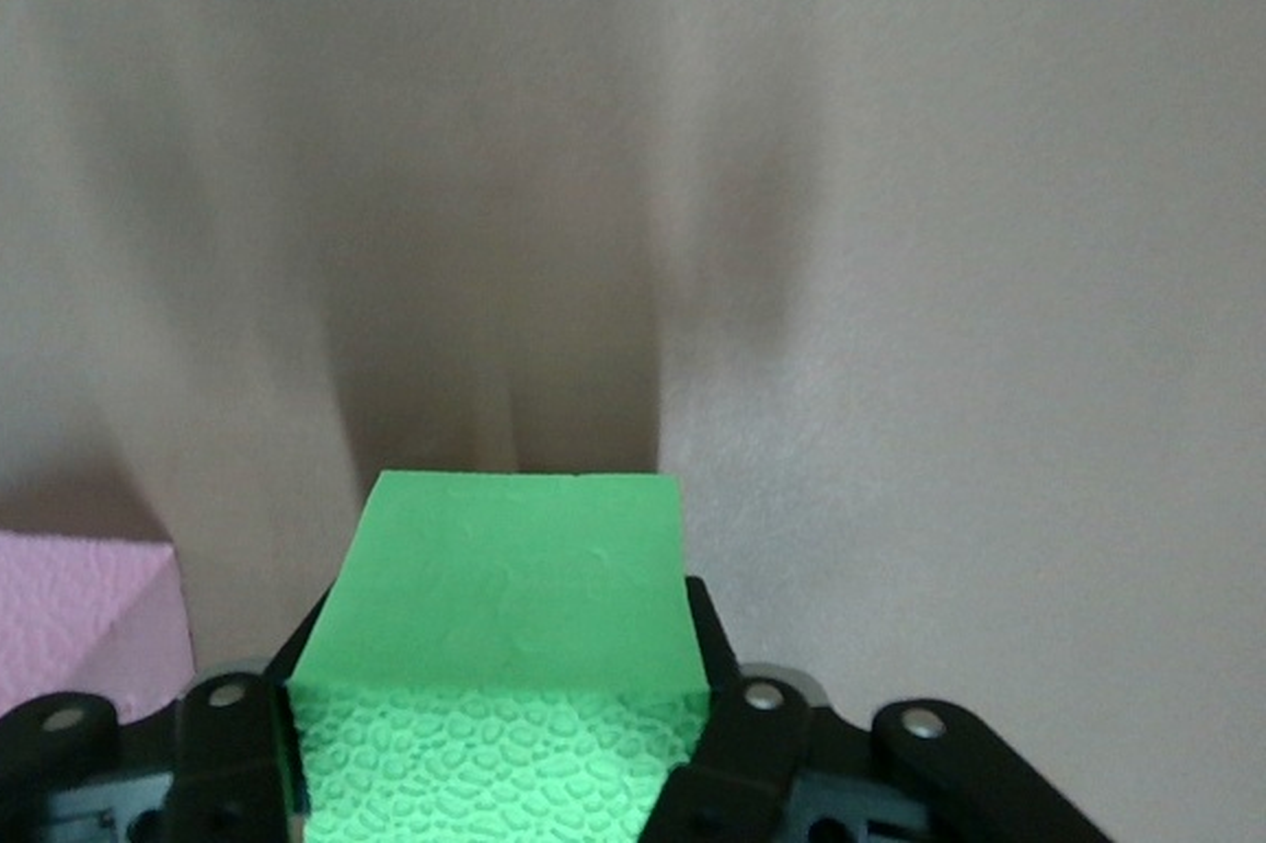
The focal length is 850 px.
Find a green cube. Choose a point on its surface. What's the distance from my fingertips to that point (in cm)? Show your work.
Where the fingertips would meet: at (518, 647), depth ~ 16.4 cm
Green cube: at (500, 592), depth ~ 13.7 cm
Ahead = object depth - fingertip depth = 13.7 - 16.4 = -2.7 cm
Right of the fingertips ~ -0.1 cm
Down from the fingertips ~ -1.9 cm
Total distance = sqrt(ahead**2 + right**2 + down**2) = sqrt((-2.7)**2 + (-0.1)**2 + (-1.9)**2) = 3.3 cm
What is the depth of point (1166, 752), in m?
0.207
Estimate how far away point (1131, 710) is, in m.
0.204
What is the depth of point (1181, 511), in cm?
18.5
